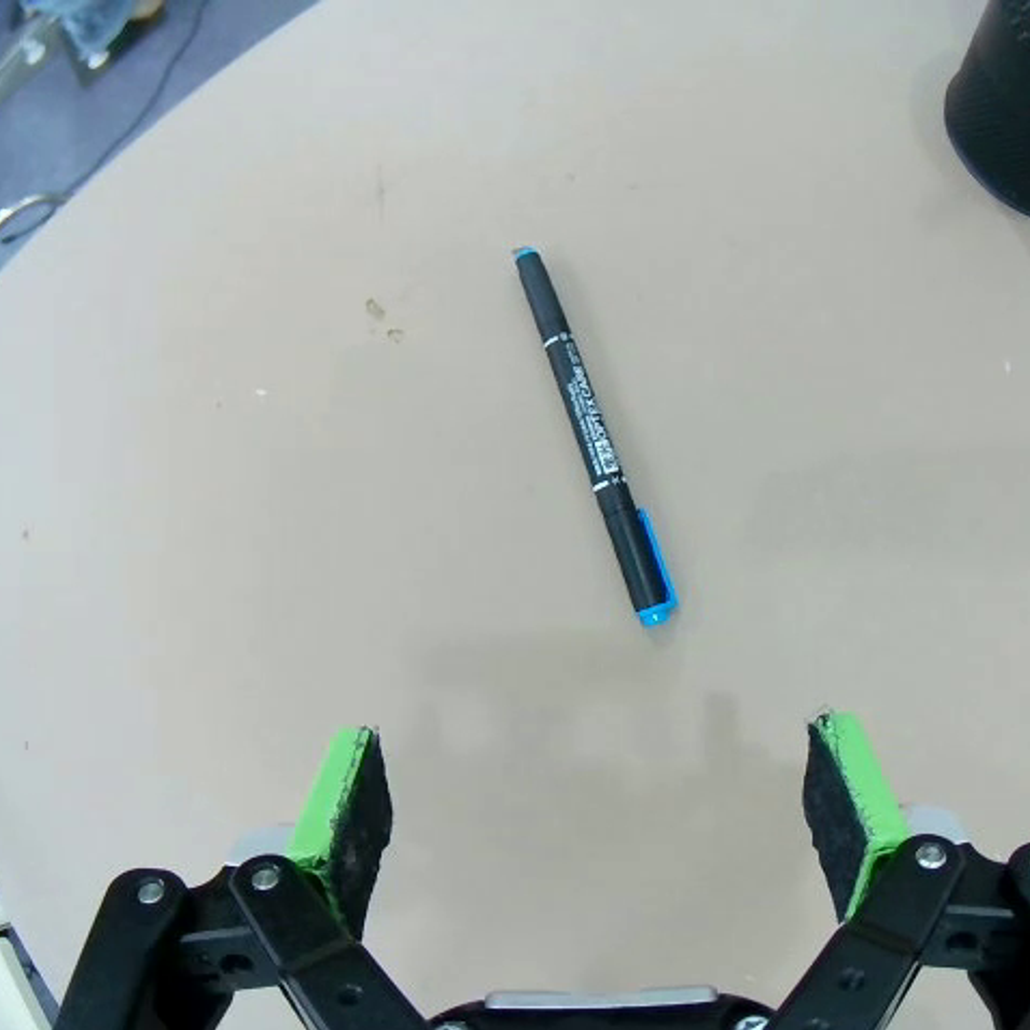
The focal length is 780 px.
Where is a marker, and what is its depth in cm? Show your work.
Position in the image: (593, 438)
Edges: (532, 247), (662, 624)
Span in the image = √((662 − 532)² + (624 − 247)²) = 399 px
Real span ≈ 13.3 cm
Depth = focal length × real span ÷ span in the image = 780 × 13.3 ÷ 399 = 26.0 cm
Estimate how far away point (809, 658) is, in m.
0.237
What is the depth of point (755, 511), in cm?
24.5
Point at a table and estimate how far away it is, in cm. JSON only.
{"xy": [207, 541], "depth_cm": 27.3}
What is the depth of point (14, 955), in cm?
28.5
